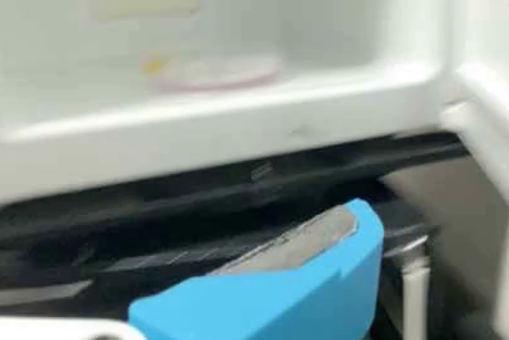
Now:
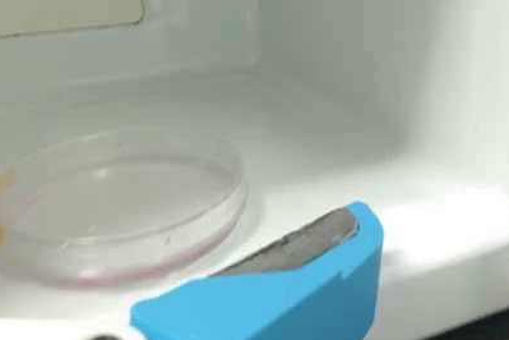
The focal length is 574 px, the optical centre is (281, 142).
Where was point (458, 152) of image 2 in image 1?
[398, 48]
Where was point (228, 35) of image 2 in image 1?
[255, 21]
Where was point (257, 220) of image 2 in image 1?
[282, 83]
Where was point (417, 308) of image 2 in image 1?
[372, 113]
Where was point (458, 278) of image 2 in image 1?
[394, 98]
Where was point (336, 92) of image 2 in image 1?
[329, 44]
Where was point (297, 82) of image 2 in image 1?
[304, 47]
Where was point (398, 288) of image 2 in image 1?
[361, 98]
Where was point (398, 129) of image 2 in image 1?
[367, 50]
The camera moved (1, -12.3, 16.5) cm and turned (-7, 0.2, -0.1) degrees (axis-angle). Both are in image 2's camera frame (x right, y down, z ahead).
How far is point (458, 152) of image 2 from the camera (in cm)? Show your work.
Match in image 1: (398, 48)
Lens distortion: small
Without the rotation = (398, 48) rotated by (7, -0.2, 0.1) degrees = (399, -26)
Disparity in y = -26 − 152 = -178 px
Pixels from centre = -26 − 142 = -168 px
Depth = (focal length × move down − pixels from centre × move ahead) ÷ disparity = (574 × (-12.3) − (-168) × 16.5) ÷ (-178) = (-7060.2 − (-2772)) ÷ (-178) = -4288.2 ÷ (-178) = 24.1 cm
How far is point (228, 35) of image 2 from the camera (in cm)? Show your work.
Match in image 1: (255, 21)
Lens distortion: small
Without the rotation = (255, 21) rotated by (7, -0.2, 0.1) degrees = (252, -55)
Disparity in y = -55 − 35 = -90 px
Pixels from centre = -55 − 142 = -197 px
Depth = (focal length × move down − pixels from centre × move ahead) ÷ disparity = (574 × (-12.3) − (-197) × 16.5) ÷ (-90) = (-7060.2 − (-3250.5)) ÷ (-90) = -3809.7 ÷ (-90) = 42.3 cm
